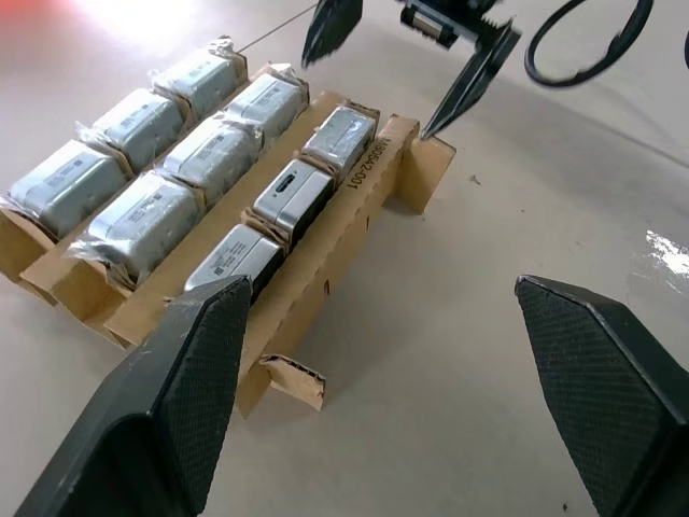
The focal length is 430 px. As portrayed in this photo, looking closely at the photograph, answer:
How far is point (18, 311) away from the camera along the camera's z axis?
0.194m

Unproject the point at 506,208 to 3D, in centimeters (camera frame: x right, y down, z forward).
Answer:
(10.1, -3.2, 26.4)

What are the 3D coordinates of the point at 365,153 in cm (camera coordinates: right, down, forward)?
(1.2, -5.8, 23.1)

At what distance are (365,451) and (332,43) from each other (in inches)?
8.71

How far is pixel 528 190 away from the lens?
0.903ft

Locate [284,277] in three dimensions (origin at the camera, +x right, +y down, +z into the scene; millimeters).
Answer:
(-25, 7, 183)

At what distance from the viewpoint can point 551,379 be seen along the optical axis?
0.289 feet

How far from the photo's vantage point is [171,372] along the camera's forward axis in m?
0.062

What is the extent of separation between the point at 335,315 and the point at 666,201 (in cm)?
24.2

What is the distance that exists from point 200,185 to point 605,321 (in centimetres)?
16.7

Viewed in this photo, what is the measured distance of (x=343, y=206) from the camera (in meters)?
0.207

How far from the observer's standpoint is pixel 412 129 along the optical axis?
242 mm

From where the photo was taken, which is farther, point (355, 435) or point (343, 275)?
point (343, 275)

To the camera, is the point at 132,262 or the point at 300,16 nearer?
the point at 132,262

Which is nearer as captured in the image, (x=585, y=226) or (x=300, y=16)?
(x=585, y=226)

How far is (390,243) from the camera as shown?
0.784ft

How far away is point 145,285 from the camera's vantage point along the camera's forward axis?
17.1 cm

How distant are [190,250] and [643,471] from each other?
165 mm

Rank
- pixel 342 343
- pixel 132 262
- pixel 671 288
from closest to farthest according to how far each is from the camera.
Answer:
1. pixel 132 262
2. pixel 342 343
3. pixel 671 288

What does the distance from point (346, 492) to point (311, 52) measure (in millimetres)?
226

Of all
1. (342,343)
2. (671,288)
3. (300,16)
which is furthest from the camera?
(300,16)

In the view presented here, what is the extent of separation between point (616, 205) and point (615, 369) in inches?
10.05

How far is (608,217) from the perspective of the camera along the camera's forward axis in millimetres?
270
